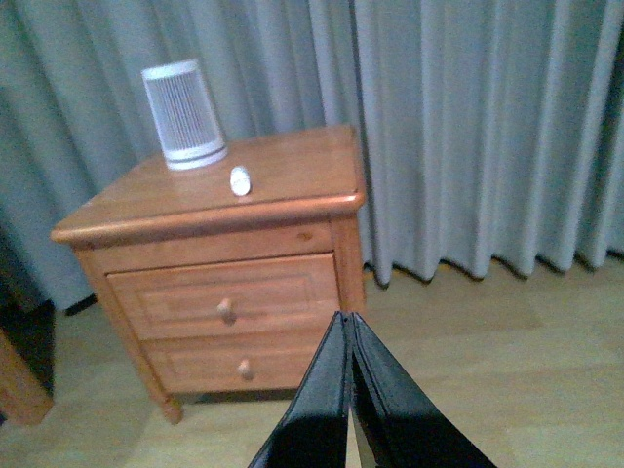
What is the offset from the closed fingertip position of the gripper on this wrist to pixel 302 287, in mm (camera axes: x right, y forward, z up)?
(-23, 528, -56)

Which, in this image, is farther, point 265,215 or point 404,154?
point 404,154

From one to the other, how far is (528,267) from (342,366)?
3.811 feet

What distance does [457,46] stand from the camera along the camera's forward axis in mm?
855

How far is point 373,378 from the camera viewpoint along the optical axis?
74 millimetres

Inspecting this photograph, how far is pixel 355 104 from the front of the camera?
0.91 m

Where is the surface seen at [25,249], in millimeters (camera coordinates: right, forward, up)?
(-826, 1109, -30)

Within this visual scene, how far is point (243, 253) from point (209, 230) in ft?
0.20

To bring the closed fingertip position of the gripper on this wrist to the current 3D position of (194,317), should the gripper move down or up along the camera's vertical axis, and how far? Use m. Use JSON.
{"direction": "down", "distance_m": 0.115}

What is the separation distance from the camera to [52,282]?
1188 millimetres

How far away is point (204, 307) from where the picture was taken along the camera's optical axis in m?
0.66

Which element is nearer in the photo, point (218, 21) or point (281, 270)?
point (281, 270)

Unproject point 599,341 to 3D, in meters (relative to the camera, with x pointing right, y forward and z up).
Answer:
(0.655, 0.877, -0.235)

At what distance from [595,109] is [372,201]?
1.742 feet

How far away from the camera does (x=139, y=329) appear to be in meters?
0.70

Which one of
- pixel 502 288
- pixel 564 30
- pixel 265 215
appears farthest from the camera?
pixel 502 288

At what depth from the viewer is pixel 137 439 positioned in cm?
82.3

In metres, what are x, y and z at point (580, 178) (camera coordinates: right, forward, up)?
(0.654, 0.938, 0.146)

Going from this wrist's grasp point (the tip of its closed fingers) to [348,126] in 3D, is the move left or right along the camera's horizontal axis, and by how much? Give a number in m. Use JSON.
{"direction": "right", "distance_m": 0.075}

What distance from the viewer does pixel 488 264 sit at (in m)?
1.08

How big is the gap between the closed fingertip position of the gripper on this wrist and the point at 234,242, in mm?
508

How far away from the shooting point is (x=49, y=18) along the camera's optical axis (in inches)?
33.38

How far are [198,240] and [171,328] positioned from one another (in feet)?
0.66

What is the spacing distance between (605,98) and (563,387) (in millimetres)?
633

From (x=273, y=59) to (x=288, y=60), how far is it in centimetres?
3.2

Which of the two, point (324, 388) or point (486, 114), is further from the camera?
point (486, 114)

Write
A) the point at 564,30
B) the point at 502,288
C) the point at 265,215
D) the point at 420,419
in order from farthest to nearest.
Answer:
the point at 502,288 > the point at 564,30 > the point at 265,215 > the point at 420,419
